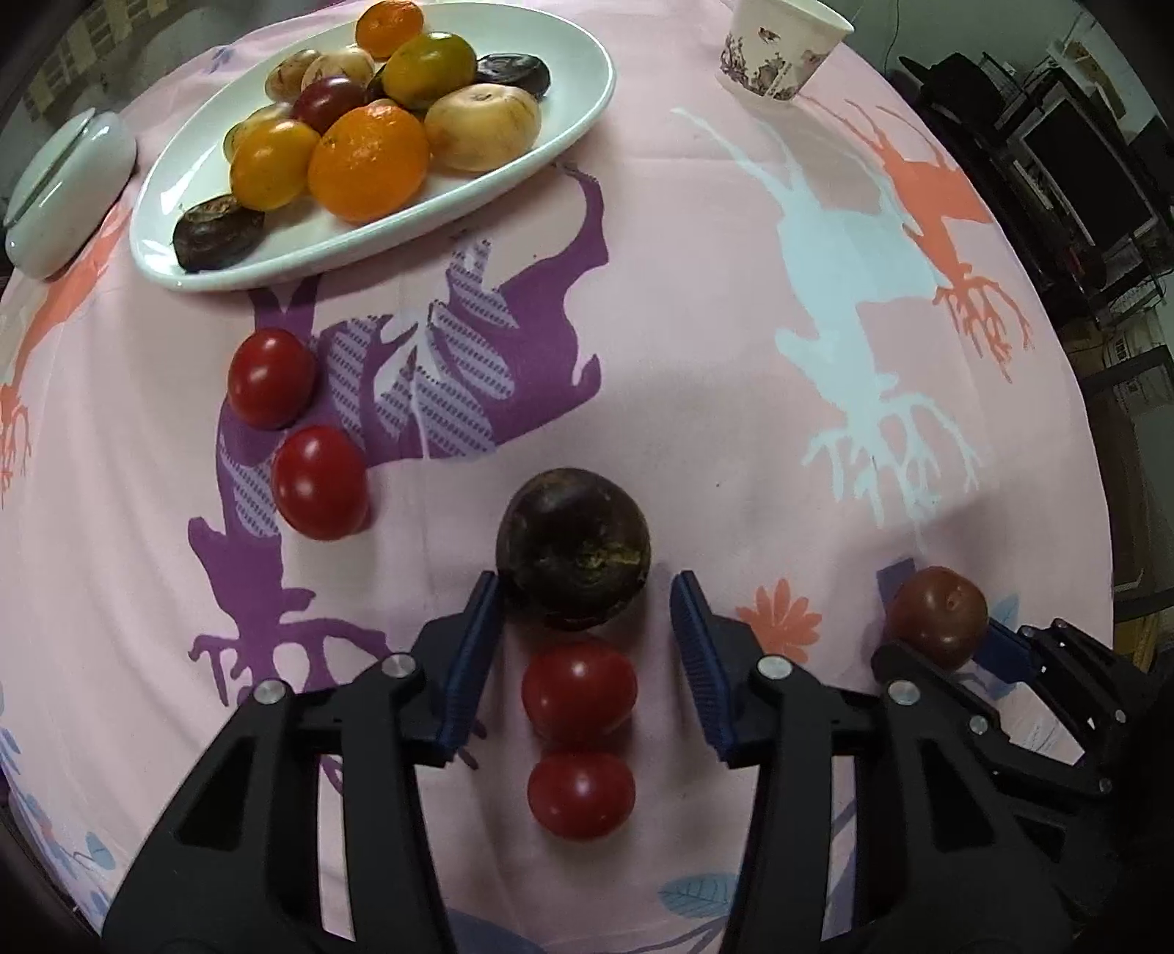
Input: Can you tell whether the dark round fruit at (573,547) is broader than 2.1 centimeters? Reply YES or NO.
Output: YES
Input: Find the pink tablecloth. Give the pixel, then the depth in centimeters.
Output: (660,352), 14.9 centimeters
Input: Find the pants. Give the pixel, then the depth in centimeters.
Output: I don't see the pants anywhere in the frame.
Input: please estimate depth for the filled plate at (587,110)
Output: about 14.1 centimeters
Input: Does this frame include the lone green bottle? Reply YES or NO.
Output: NO
